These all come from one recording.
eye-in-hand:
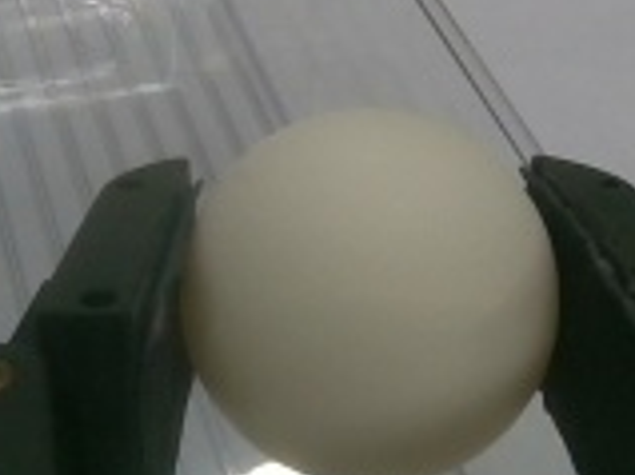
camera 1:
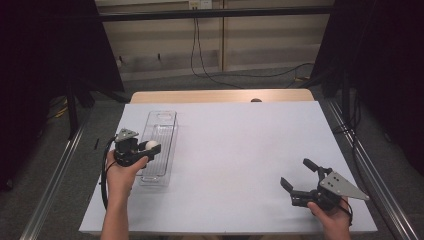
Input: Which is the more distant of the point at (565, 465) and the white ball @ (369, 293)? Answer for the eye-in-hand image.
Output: The point at (565, 465).
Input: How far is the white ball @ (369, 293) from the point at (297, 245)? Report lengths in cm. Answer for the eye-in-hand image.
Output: 0.7 centimetres.
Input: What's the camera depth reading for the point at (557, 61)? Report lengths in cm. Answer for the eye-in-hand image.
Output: 26.7 centimetres.
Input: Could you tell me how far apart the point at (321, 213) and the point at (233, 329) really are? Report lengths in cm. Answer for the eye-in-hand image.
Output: 1.6 centimetres.
